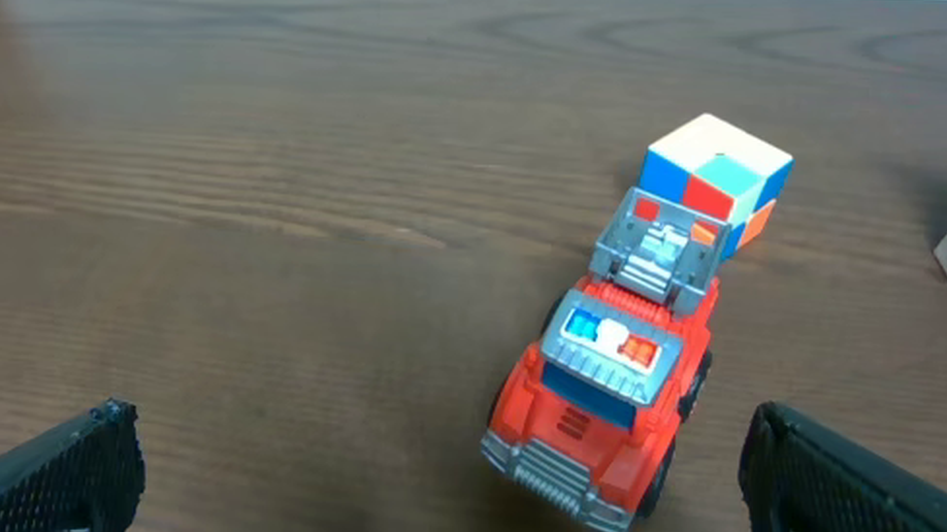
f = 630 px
Estimate the distance from the camera to the multicoloured cube. No need to be exact. Don't use digits.
Answer: Twenty-nine centimetres.
My fingers vs the multicoloured cube: how far apart, left to right? No need to be exact. Don't use digits.
Answer: Right by thirteen centimetres.
